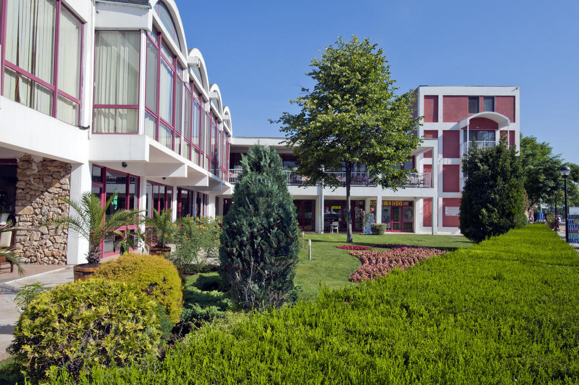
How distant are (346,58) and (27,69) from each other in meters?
13.9

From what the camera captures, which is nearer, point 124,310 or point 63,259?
point 124,310

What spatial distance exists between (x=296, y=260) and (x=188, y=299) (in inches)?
81.5

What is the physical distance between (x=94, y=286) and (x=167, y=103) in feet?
32.7

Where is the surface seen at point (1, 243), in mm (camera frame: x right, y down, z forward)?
(-7313, 1292, 8797)

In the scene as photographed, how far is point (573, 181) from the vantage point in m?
36.0

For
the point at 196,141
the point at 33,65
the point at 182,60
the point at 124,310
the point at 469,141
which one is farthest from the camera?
the point at 469,141

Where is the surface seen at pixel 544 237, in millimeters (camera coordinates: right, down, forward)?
(6931, 1215, 9430)

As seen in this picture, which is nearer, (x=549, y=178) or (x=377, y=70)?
(x=377, y=70)

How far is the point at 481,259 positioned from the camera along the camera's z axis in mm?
5480

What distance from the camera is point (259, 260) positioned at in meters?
4.80

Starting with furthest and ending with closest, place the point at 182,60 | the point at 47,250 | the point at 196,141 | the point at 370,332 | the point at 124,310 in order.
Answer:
the point at 196,141 → the point at 182,60 → the point at 47,250 → the point at 124,310 → the point at 370,332

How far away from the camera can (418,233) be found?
1139 inches

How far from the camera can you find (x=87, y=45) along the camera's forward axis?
9.38 metres

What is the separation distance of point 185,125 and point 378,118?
881 cm

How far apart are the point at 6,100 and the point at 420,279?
7.86 m

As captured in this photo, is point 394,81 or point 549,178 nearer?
point 394,81

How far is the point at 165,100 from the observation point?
38.8 feet

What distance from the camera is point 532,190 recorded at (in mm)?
34344

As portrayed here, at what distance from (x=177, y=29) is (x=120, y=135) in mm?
5434

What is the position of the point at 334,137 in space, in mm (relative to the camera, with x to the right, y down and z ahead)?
(2384, -2908, 18375)

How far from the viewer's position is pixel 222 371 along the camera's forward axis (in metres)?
1.97

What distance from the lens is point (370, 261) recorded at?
11391 mm
